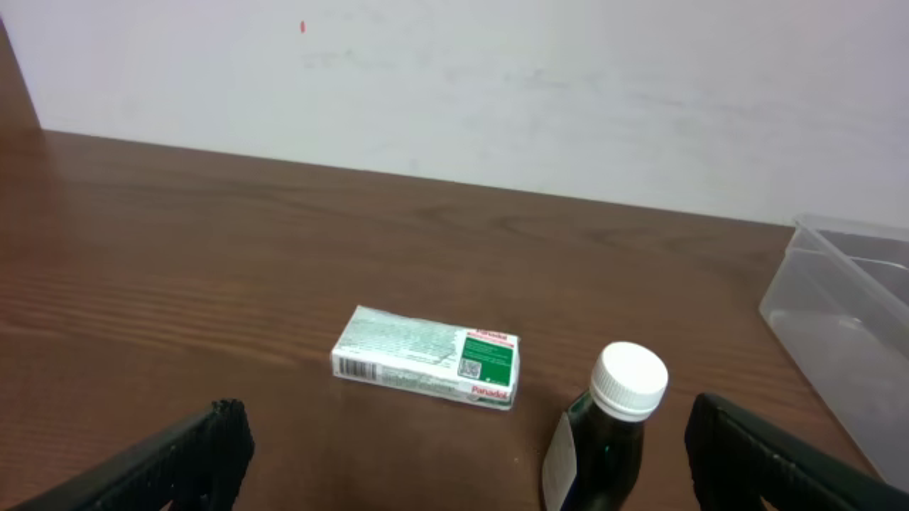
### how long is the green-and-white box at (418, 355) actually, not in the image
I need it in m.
0.122 m

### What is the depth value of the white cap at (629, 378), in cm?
19.5 cm

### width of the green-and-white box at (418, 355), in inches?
1.9 in

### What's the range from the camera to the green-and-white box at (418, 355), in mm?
305 mm

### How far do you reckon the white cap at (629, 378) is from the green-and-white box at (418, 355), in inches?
5.9 in

